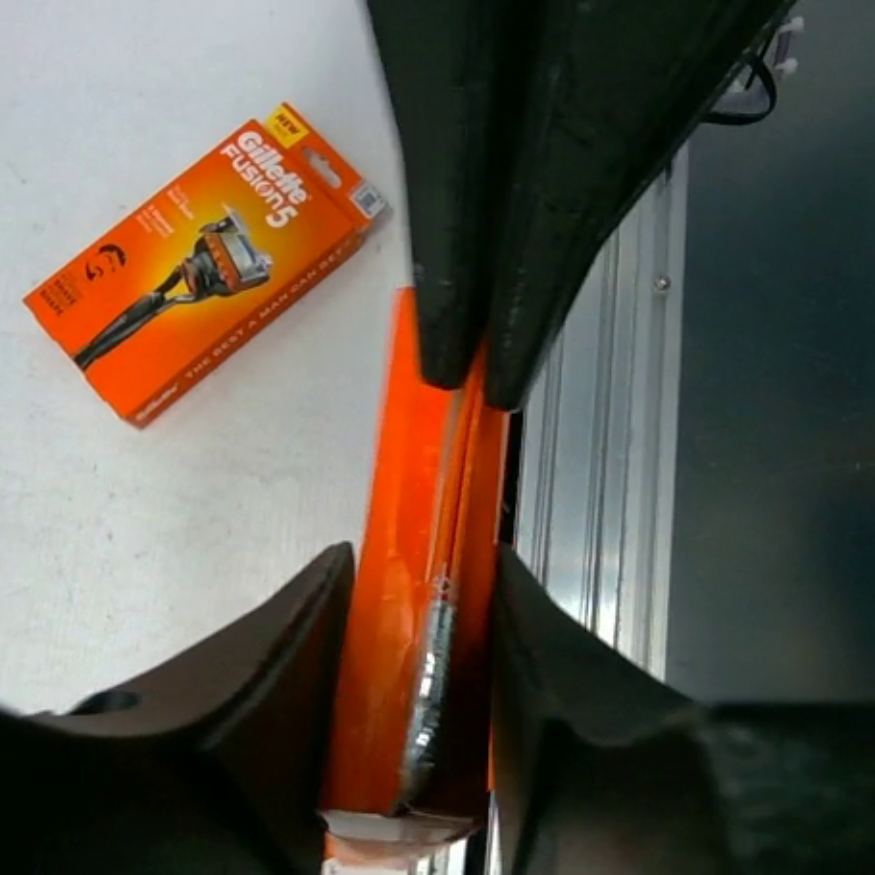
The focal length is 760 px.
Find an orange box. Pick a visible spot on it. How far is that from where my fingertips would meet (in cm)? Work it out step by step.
Where the fingertips would meet: pixel (420, 557), depth ≈ 14.9 cm
Orange box: pixel (216, 254), depth ≈ 44.0 cm
Ahead = object depth - fingertip depth = 44.0 - 14.9 = 29.1 cm
Right of the fingertips ≈ -12.9 cm
Down from the fingertips ≈ -14.3 cm
Total distance = √(ahead² + right² + down²) = √(29.1² + (-12.9)² + (-14.3)²) = 34.9 cm
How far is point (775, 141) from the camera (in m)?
0.475
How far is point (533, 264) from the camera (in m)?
0.091
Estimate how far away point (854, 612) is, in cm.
42.1
